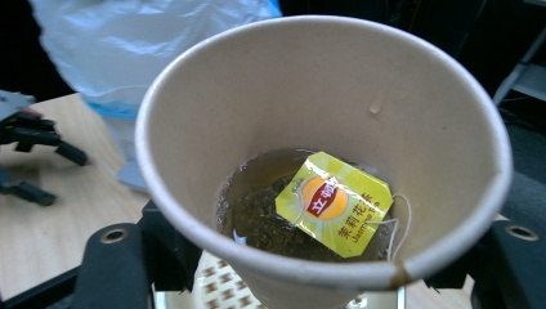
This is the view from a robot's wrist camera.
[request] What's the 3D distance the spot at pixel (x=124, y=214) to the spot at pixel (x=406, y=31)?
A) 2071 mm
B) 1111 mm
[reply] A
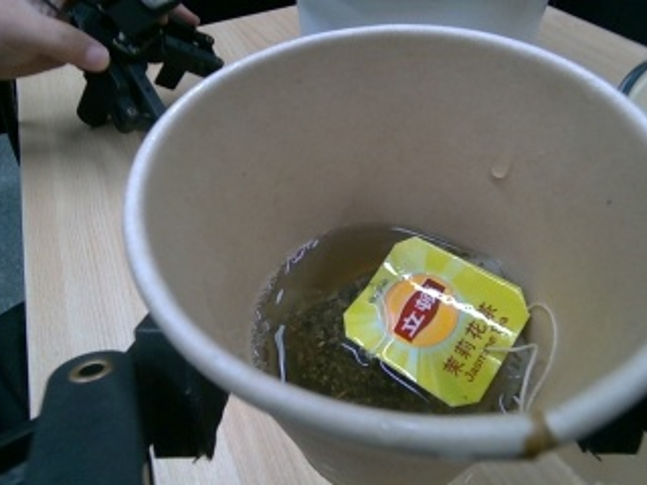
[request] What's the 3D distance the spot at pixel (x=100, y=140) to the spot at pixel (x=49, y=180)?
A) 55 mm
B) 29 mm
C) 106 mm
[reply] A
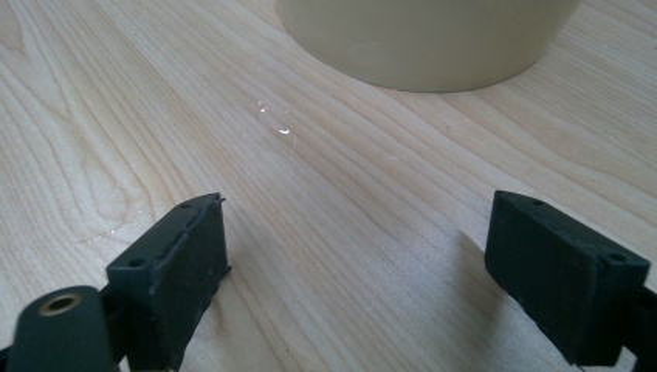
[request] What's the 3D distance the cream container at (x=425, y=37) to the spot at pixel (x=169, y=203)?
A) 59 mm
B) 103 mm
C) 34 mm
[reply] B
